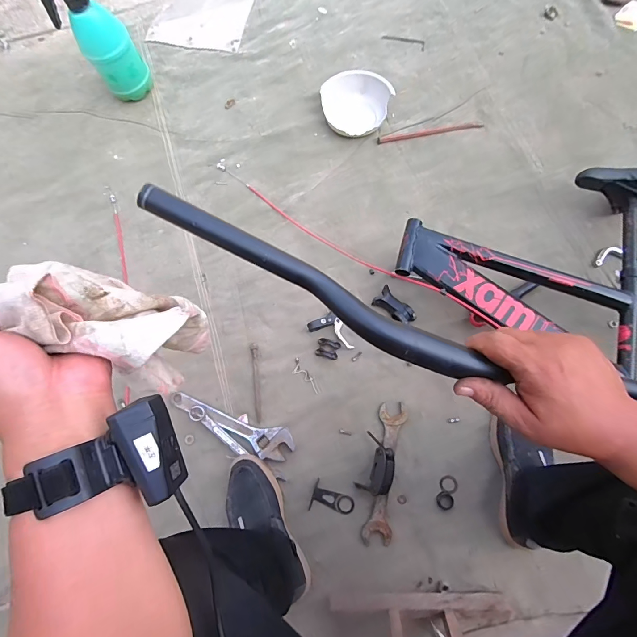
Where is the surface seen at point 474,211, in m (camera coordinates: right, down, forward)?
(0.384, -0.262, 0.871)

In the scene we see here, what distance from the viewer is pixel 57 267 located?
28.5cm

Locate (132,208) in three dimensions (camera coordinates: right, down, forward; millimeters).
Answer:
(-470, -279, 896)

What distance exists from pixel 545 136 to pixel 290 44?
75.7 cm

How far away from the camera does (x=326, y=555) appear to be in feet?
2.24

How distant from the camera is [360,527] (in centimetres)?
69.1

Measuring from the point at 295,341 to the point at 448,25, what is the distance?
40.55 inches

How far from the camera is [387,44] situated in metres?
1.01

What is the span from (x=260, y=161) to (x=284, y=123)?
12.9 centimetres

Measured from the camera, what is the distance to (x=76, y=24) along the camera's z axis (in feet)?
2.63

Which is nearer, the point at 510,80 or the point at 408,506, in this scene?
the point at 408,506

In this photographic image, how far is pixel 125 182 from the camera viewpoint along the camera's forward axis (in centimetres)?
91.3

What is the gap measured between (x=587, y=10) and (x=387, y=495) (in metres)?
1.44

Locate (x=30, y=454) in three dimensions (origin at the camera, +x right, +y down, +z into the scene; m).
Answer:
(-0.186, 0.088, 0.228)

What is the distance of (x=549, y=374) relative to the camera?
0.27 metres

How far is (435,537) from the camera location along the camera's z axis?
2.279 feet

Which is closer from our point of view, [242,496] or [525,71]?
[242,496]

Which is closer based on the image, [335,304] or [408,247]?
[335,304]

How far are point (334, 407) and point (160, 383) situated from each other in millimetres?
402

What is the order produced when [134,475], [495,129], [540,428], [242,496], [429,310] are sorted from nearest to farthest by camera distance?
[134,475], [540,428], [242,496], [429,310], [495,129]

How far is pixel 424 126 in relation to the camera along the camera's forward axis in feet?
3.11

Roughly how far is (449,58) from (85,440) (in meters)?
1.24

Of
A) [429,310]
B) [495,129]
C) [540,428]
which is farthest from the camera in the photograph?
[495,129]
